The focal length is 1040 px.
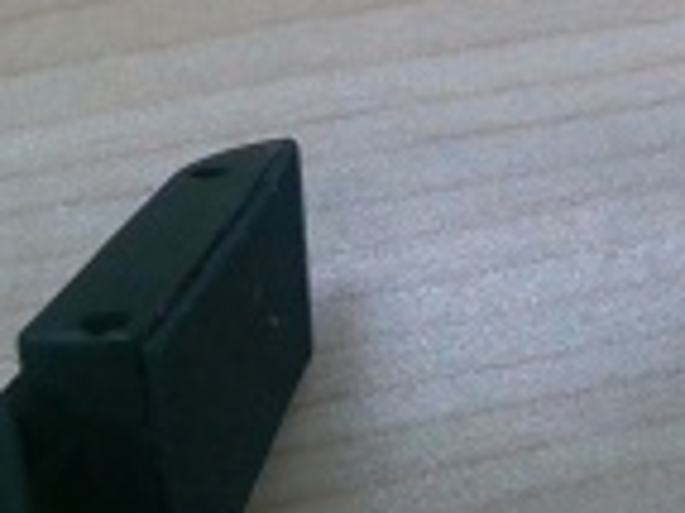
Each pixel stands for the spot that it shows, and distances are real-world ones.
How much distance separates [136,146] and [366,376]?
1.57 inches

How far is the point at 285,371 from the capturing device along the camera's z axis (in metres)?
0.093

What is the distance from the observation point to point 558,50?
0.405 ft

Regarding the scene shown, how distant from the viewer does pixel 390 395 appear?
0.111 metres

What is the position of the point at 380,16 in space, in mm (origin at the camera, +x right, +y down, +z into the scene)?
(5, -30, 130)

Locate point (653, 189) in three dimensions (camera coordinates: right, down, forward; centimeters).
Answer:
(3.5, -0.7, 11.4)

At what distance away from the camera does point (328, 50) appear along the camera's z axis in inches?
5.07

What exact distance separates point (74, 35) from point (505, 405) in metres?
0.071

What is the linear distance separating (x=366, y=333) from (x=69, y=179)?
4.0cm

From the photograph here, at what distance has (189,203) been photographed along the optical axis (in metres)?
0.084

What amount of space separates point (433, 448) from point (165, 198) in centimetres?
4.0

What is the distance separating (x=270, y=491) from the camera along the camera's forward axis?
0.357 feet

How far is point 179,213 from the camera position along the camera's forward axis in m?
0.083

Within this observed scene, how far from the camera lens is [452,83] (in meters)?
0.124

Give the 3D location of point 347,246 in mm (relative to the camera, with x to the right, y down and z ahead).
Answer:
(1, -1, 118)

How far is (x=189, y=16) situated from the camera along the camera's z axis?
0.440 ft

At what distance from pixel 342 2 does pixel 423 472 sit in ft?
0.195
